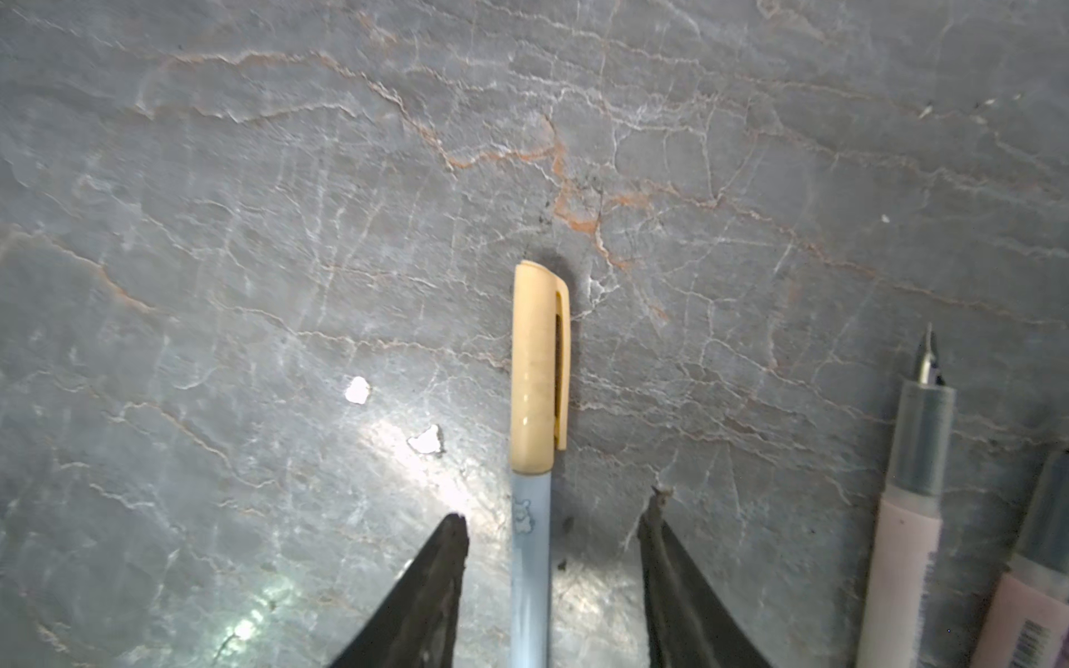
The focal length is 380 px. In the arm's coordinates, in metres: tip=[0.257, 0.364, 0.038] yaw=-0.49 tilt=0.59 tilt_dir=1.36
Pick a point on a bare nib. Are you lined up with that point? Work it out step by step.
Bare nib: at (926, 367)
Spot straight below the gripper: (553, 513)
Offset right in the image ≈ 0.104 m
Offset up in the image ≈ 0.039 m
Image right, in the arm's axes = (cos(yaw), sin(yaw)) = (cos(-0.49), sin(-0.49)) = (0.882, -0.471)
Image up, in the arm's axes = (-sin(yaw), cos(yaw)) = (0.471, 0.882)
Move = offset right · image right + offset up · image up = 0.104 · (0.882, -0.471) + 0.039 · (0.471, 0.882) = (0.110, -0.015) m
Target = tip + move = (0.257, 0.364) + (0.110, -0.015) = (0.367, 0.349) m
Length of the move = √(0.110² + (-0.015)²) = 0.111 m
Lined up (within 0.02 m)? 0.111 ≥ 0.02, so no
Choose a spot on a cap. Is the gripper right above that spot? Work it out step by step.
Cap: at (540, 316)
Spot straight below the gripper: (553, 513)
Offset right in the image ≈ -0.004 m
Offset up in the image ≈ 0.054 m
Image right, in the arm's axes = (cos(yaw), sin(yaw)) = (cos(-0.49), sin(-0.49)) = (0.882, -0.471)
Image up, in the arm's axes = (-sin(yaw), cos(yaw)) = (0.471, 0.882)
Move = offset right · image right + offset up · image up = -0.004 · (0.882, -0.471) + 0.054 · (0.471, 0.882) = (0.022, 0.050) m
Target = tip + move = (0.257, 0.364) + (0.022, 0.050) = (0.279, 0.414) m
Length of the move = √(0.022² + 0.050²) = 0.055 m
Lined up (within 0.02 m)? 0.055 ≥ 0.02, so no
